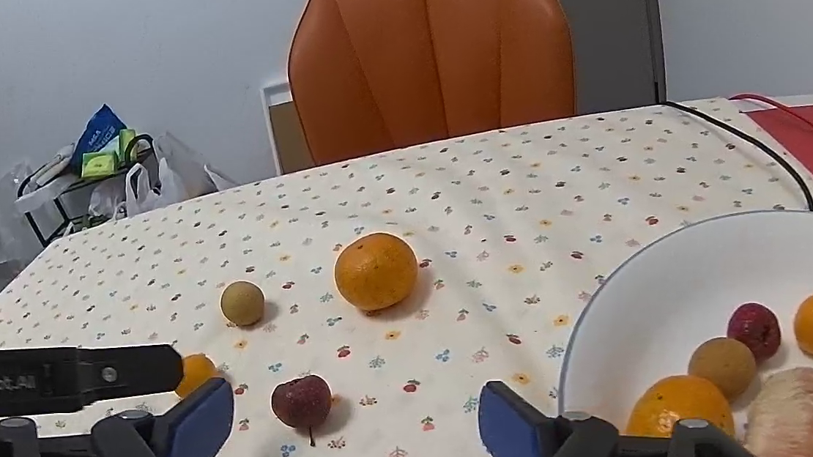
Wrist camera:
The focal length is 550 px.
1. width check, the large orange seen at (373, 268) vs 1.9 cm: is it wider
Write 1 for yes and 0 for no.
1
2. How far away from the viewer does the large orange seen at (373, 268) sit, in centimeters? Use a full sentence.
Seen from the camera, the large orange seen at (373, 268) lies at a depth of 28 cm.
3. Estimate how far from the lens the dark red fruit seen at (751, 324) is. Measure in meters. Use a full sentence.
Seen from the camera, the dark red fruit seen at (751, 324) lies at a depth of 0.17 m.
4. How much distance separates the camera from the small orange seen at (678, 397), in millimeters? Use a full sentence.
The camera sees the small orange seen at (678, 397) at a depth of 149 mm.
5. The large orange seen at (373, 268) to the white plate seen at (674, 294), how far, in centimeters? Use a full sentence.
Between the large orange seen at (373, 268) and the white plate seen at (674, 294), the distance is 15 cm.
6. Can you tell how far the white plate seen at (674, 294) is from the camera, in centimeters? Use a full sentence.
The z-distance from the camera to the white plate seen at (674, 294) is 21 cm.
